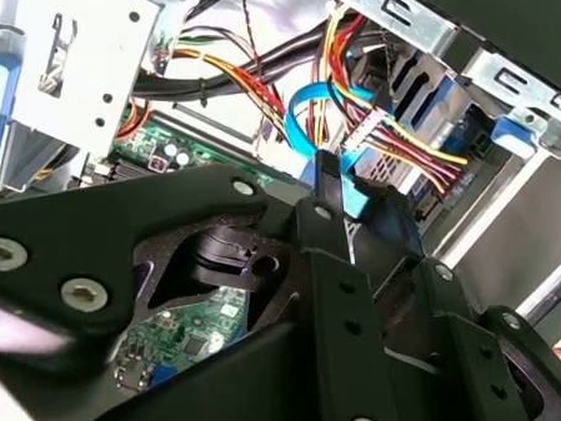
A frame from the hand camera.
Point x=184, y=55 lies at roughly 11.0 inches from the camera.
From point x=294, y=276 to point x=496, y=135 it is 4.9 inches.
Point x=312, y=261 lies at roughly 3.8 inches from the camera.
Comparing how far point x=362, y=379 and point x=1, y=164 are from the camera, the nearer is point x=362, y=379.
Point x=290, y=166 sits 14.4 inches from the camera.
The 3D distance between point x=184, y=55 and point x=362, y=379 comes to 9.6 inches.
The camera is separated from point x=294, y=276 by 4.0 inches.
